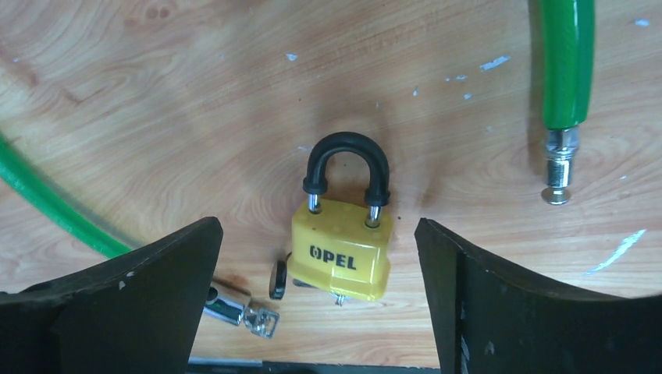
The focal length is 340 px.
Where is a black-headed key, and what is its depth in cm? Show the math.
Location: (278, 281)
Edges: (276, 299), (279, 260)
Span in pixels = √((279 - 276)² + (299 - 260)²) = 39 px
Actual span ≈ 2.4 cm
Distance from the camera = focal length · actual span / span in pixels = 340 · 2.4 / 39 = 20.9 cm
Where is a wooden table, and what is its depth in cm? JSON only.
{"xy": [156, 93], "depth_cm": 14.8}
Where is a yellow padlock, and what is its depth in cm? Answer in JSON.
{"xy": [341, 252], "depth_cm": 14.4}
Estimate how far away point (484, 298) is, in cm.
7.9
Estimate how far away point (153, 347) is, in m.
0.093
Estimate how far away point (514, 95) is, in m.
0.115
